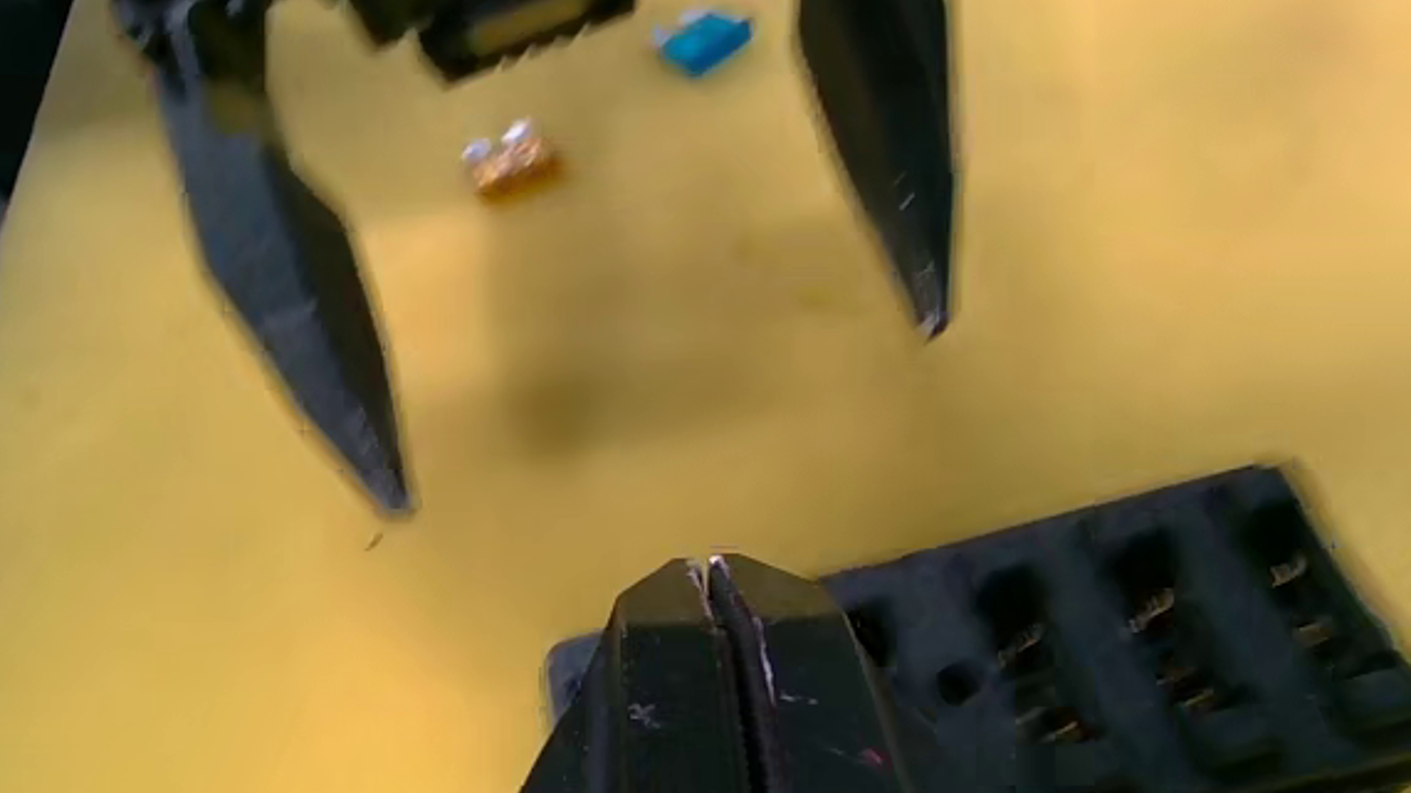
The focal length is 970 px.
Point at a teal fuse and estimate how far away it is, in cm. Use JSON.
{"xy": [703, 38], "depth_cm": 21.0}
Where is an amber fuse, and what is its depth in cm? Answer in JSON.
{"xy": [507, 159], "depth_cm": 20.1}
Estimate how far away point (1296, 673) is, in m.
0.10
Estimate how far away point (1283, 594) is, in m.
0.10
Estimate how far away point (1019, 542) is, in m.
0.11
